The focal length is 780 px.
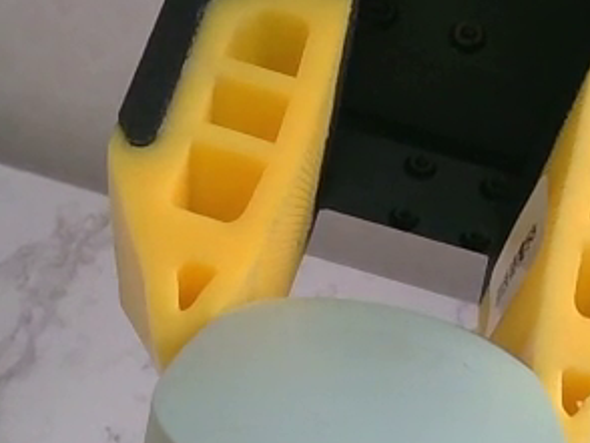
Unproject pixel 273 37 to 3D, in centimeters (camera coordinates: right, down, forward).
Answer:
(-0.3, -2.7, 11.7)

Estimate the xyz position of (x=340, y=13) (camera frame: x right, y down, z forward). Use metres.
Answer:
(0.007, -0.030, 0.114)

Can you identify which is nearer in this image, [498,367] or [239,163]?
[498,367]

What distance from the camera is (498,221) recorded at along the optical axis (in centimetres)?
15.7

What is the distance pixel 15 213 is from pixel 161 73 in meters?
0.669

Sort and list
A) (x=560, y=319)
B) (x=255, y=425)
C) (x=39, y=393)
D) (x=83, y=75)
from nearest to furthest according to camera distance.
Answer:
(x=255, y=425) → (x=560, y=319) → (x=39, y=393) → (x=83, y=75)

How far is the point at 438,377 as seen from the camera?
7.3 centimetres

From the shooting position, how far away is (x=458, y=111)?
0.147 metres

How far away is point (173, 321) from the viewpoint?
93 millimetres

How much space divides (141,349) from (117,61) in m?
0.320

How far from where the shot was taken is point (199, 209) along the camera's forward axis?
0.111 m

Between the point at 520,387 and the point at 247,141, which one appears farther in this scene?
the point at 247,141

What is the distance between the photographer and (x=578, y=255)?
0.098 m

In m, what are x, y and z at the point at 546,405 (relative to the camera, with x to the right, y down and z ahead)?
(0.024, 0.018, 0.073)

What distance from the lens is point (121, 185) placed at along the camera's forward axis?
0.334 feet

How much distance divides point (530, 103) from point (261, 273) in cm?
6.9

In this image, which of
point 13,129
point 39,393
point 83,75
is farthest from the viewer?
point 13,129

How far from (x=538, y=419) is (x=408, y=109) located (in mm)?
89

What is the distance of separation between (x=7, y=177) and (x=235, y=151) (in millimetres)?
730

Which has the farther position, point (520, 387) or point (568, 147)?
point (568, 147)

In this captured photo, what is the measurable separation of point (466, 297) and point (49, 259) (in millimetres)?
399

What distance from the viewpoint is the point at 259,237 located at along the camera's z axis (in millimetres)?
98

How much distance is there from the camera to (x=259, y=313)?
8.4 cm
